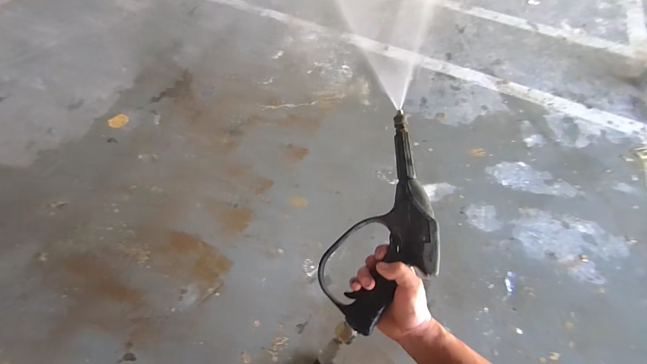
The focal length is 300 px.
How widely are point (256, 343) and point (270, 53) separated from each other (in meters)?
2.005

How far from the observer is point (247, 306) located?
4.762 ft

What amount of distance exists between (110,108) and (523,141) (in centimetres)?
284.0

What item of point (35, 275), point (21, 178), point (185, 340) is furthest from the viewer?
point (21, 178)

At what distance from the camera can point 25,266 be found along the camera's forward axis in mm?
1543

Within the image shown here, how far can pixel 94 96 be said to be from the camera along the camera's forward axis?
7.156 ft

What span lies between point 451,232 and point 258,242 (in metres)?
1.058

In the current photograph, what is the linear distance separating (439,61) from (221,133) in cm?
181.9

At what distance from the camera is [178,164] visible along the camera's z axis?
1.917 m

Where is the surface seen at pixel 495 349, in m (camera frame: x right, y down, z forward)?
(0.775, 0.756, 1.356)

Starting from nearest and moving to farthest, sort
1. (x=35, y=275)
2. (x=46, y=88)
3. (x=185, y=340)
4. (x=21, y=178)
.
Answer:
1. (x=185, y=340)
2. (x=35, y=275)
3. (x=21, y=178)
4. (x=46, y=88)

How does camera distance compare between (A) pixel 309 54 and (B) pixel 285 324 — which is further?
(A) pixel 309 54

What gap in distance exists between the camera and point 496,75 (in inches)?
94.20

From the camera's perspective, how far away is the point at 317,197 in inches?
70.32

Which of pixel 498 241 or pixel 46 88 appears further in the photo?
pixel 46 88

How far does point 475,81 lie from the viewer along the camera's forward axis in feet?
7.793

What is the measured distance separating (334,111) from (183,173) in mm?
1101

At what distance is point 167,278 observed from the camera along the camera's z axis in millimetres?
1530

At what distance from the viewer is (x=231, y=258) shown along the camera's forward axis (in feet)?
5.158

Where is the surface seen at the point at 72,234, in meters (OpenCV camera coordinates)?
(-1.387, 0.291, 1.666)

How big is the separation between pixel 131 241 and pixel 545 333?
210.7cm

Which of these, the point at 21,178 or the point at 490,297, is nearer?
the point at 490,297

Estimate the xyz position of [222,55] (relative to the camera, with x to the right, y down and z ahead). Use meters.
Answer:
(-0.787, -0.984, 2.350)
